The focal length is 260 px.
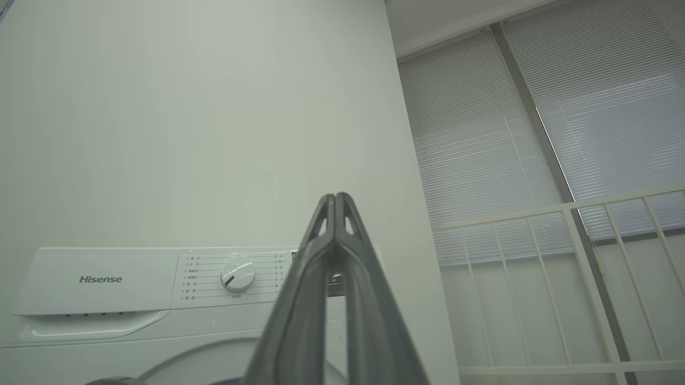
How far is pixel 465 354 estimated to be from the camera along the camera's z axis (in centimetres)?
165.9

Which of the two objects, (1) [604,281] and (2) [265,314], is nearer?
(2) [265,314]

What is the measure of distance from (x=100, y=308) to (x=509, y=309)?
203.5 centimetres

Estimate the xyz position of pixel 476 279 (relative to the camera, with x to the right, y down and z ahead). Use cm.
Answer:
(92.4, 64.2, 174.4)

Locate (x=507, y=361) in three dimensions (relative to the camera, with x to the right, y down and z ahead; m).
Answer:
(1.053, 1.107, 1.577)

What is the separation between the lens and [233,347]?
0.41 meters

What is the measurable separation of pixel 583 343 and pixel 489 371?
0.57m

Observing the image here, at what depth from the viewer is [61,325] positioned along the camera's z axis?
340 millimetres

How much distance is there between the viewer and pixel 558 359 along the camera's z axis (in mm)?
1482

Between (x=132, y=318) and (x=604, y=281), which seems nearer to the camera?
(x=132, y=318)

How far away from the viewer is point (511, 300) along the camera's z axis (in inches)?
65.44

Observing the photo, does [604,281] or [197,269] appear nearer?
[197,269]

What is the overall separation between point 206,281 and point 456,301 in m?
1.76

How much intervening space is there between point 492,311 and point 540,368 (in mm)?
394

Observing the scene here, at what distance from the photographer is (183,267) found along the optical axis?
43.2 cm

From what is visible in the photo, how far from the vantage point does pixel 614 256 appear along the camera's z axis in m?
1.44

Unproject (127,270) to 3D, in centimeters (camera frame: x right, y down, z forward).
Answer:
(-32.8, 13.4, 39.9)

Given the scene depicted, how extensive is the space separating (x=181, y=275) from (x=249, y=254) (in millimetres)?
109

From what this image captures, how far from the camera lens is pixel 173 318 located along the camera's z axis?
39.5 centimetres

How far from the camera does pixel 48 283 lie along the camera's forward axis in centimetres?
35.2

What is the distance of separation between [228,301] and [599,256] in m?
2.04
